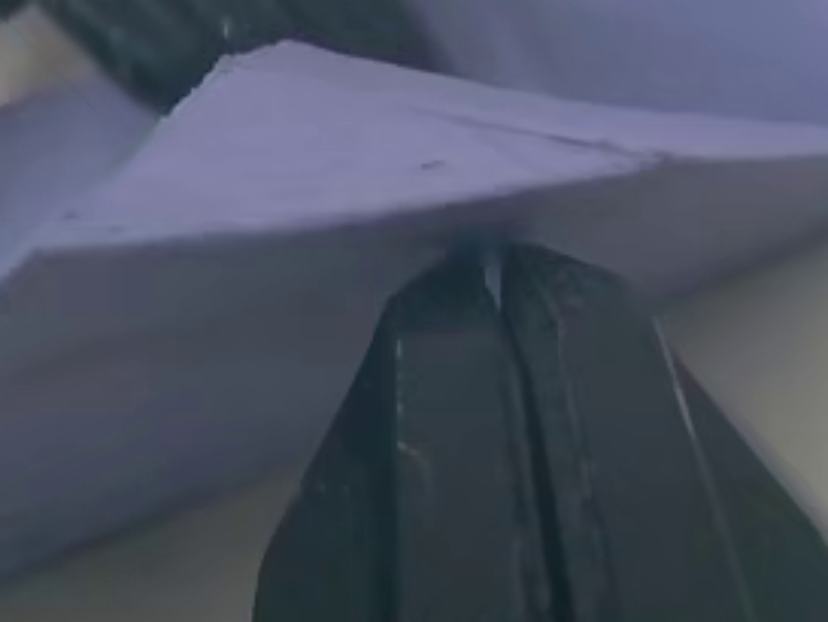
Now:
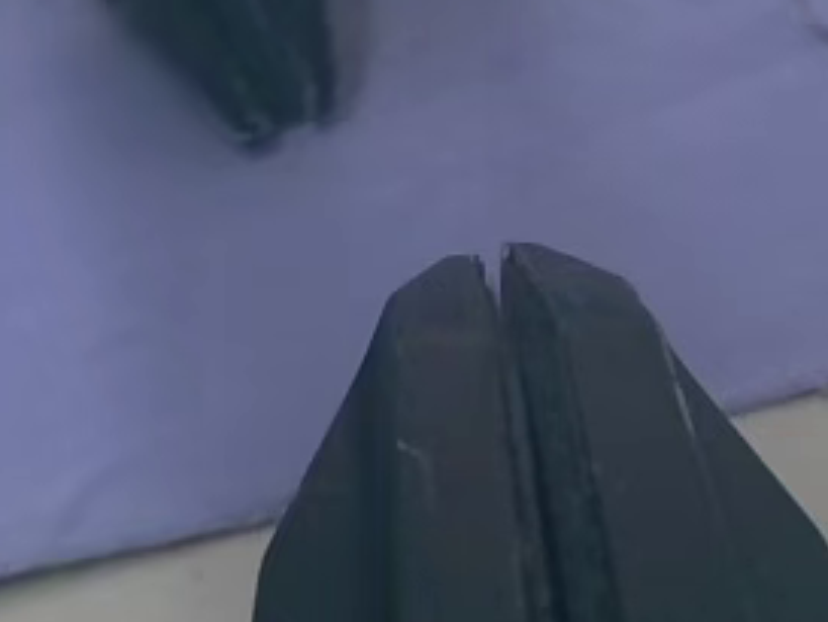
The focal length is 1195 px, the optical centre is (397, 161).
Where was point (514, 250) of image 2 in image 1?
on the gripper
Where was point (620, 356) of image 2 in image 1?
on the gripper
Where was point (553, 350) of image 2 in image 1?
on the gripper
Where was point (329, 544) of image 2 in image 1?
on the gripper
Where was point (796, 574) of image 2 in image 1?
on the gripper
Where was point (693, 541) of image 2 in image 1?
on the gripper
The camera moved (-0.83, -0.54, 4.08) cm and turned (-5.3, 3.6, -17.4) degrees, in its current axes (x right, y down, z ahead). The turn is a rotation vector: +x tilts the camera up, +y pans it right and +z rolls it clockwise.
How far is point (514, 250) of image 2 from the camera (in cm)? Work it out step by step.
In image 1: it moves with the camera, so can't triangulate
Estimated depth ≈ 8.6 cm
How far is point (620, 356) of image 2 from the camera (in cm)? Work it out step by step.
In image 1: it moves with the camera, so can't triangulate
Estimated depth ≈ 7.4 cm
